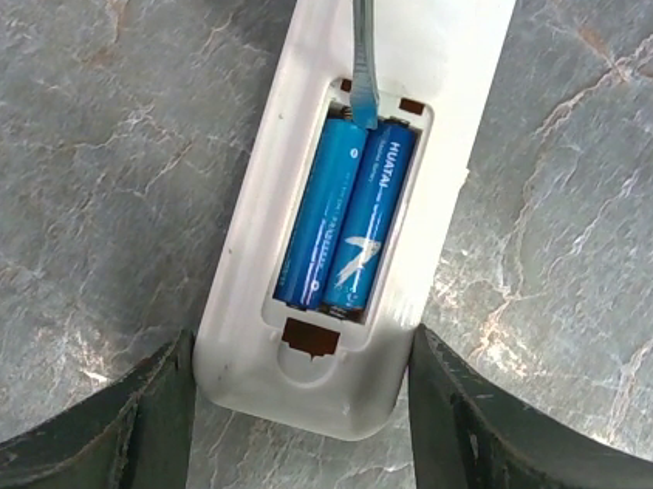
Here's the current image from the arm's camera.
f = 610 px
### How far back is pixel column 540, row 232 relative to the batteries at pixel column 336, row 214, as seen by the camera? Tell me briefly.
1.2 inches behind.

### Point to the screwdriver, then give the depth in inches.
column 361, row 20, 4.9 inches

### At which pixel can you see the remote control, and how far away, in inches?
column 466, row 82, 5.5 inches

